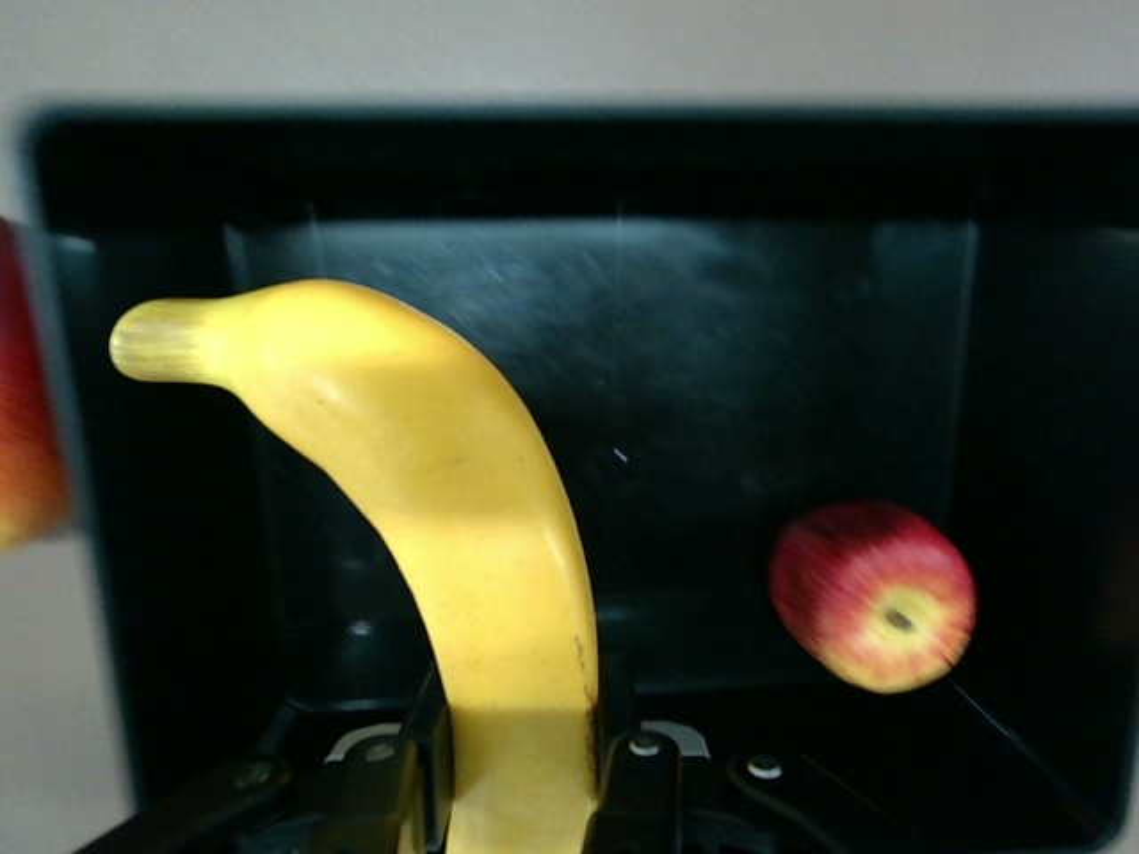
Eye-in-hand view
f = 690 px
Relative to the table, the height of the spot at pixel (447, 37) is 0.0 inches.
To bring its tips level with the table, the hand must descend 5.5 inches.
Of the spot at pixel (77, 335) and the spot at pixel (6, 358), the spot at pixel (6, 358) is lower.
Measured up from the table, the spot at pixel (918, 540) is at 2.4 inches.
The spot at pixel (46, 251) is 3.9 inches above the table.
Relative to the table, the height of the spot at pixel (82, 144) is 3.5 inches.
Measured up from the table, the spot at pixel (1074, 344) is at 2.3 inches.
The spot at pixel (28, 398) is 1.8 inches above the table.
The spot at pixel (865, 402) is 0.0 inches above the table.
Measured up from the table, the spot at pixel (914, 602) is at 2.9 inches.
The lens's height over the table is 11.3 inches.
